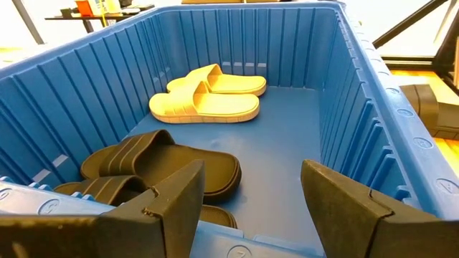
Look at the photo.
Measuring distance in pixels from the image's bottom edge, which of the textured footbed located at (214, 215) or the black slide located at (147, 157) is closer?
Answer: the textured footbed
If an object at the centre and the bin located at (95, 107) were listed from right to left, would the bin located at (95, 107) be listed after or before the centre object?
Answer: after
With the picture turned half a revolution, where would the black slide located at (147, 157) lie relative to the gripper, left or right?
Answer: right
